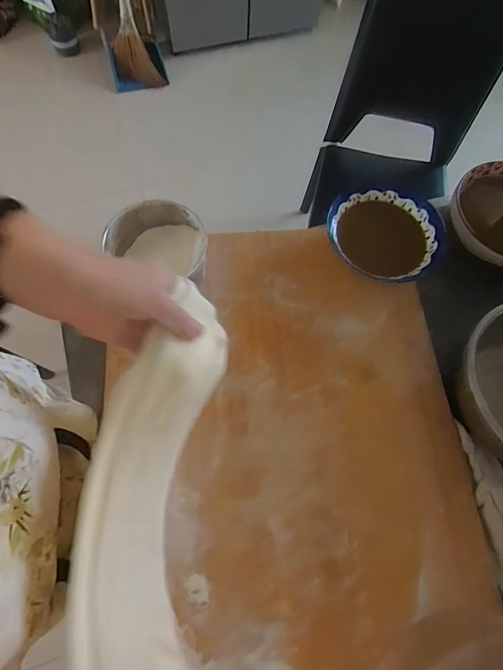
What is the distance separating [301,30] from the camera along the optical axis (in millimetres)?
2145

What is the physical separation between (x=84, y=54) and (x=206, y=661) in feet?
8.40

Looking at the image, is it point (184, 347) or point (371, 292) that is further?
point (371, 292)

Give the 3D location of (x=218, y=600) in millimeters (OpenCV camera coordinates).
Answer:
(-42, 343, 477)

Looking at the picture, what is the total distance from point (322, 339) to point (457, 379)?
210 millimetres

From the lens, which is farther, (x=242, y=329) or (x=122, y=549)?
(x=242, y=329)

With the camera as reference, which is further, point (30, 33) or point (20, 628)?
point (30, 33)

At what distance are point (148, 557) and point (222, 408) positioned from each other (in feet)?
0.83

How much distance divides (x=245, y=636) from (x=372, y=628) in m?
0.16

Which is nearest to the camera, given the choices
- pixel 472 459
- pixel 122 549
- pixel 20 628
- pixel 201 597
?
pixel 20 628

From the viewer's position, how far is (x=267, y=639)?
0.47m

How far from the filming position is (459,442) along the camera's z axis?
1.850 feet

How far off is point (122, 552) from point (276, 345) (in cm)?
36.4

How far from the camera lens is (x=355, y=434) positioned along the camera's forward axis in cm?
56.6

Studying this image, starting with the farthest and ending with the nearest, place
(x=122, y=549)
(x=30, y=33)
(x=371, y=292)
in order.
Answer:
1. (x=30, y=33)
2. (x=371, y=292)
3. (x=122, y=549)

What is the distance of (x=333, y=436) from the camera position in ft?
1.85

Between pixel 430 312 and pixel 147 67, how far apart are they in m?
1.95

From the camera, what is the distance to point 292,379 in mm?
580

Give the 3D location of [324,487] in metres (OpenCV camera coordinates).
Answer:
(0.107, 0.223, 0.540)

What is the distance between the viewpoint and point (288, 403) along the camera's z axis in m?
0.57

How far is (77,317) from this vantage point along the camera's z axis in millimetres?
302

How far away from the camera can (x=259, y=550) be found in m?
0.50

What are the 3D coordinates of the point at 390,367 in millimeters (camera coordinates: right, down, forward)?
(222, 52, 590)
